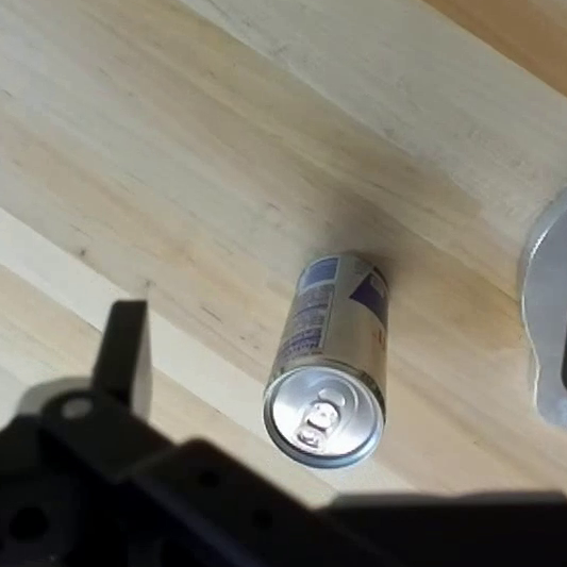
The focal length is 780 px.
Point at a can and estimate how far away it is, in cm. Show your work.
Location: (324, 387)
Endpoints: (276, 358), (385, 362)
Apparent size = √((385 - 276)² + (362 - 358)²) = 109 px
Real size ≈ 4.9 cm
Depth = focal length · real size / apparent size = 780 · 4.9 / 109 = 35.1 cm
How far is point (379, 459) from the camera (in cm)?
48.2
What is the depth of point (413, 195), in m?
0.422
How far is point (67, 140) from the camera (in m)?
0.456
